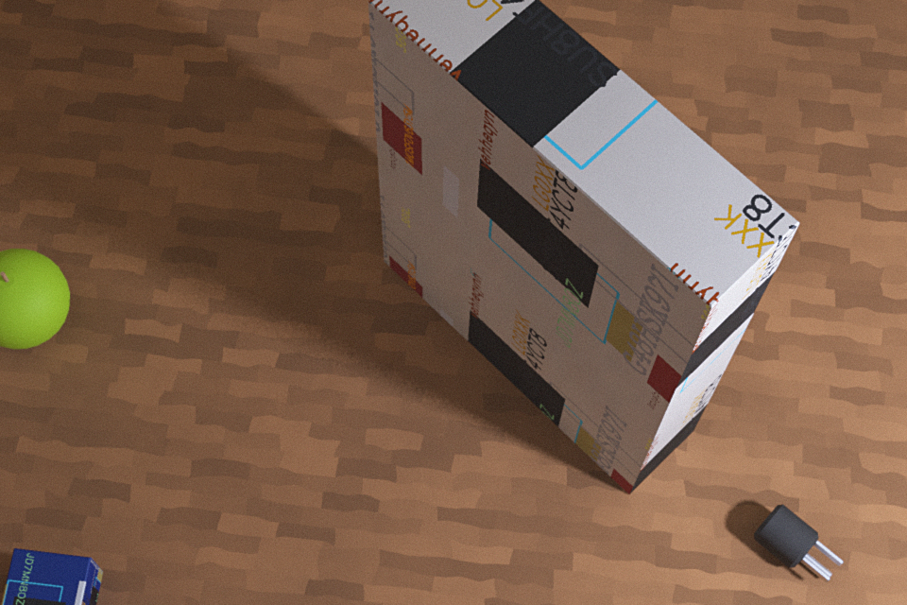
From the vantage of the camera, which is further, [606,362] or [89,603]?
[89,603]

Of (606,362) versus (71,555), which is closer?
(606,362)

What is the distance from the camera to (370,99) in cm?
104.1

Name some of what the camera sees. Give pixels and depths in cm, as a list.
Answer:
- box (565, 221): 72.6 cm

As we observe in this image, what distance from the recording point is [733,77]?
3.450 ft

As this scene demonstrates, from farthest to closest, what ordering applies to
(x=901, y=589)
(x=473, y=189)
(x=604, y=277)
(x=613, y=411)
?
(x=901, y=589)
(x=613, y=411)
(x=473, y=189)
(x=604, y=277)

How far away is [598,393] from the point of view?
0.857m

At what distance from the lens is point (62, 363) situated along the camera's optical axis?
0.967 metres

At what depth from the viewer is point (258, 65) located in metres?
1.049

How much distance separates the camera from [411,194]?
86.5cm

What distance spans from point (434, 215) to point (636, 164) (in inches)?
7.48

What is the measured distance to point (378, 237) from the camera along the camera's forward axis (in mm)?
1003

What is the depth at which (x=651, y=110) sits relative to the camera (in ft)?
2.312

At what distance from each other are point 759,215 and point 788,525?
282mm

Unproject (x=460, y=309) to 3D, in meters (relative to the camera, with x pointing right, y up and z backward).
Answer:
(0.004, -0.004, -0.943)

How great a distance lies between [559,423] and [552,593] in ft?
0.331

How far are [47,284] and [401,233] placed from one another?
21.1cm

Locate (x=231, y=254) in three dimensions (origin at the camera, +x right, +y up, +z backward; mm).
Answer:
(-140, 30, -997)
